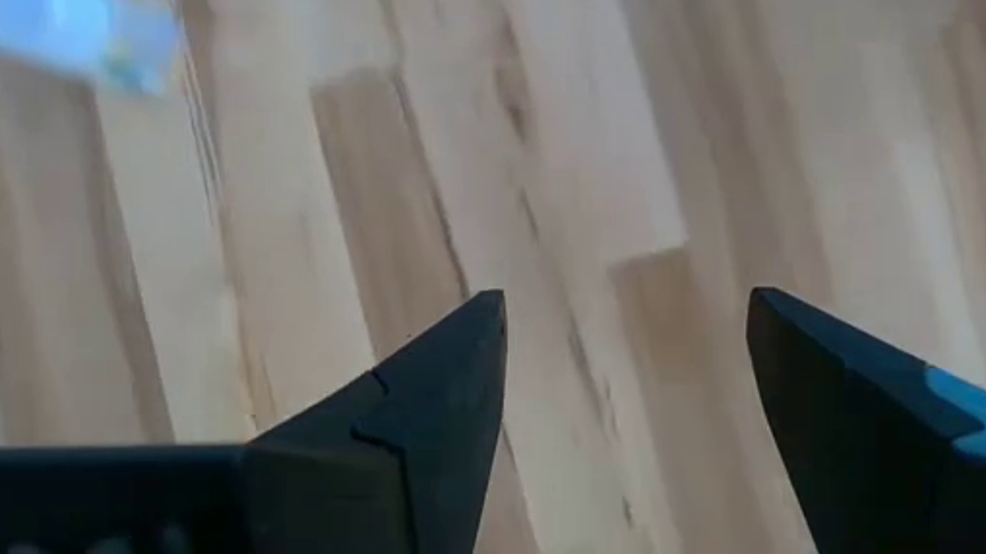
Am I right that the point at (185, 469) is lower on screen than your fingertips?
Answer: Yes.
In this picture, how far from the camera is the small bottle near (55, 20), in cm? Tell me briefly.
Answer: 19.6 centimetres from the camera.
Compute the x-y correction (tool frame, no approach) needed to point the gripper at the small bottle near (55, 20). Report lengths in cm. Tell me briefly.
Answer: Move 17.6 centimetres left and 4.2 centimetres up.
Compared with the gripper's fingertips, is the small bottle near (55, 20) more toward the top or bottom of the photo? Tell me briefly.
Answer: The small bottle near (55, 20) is closer to the top edge than the gripper's fingertips.
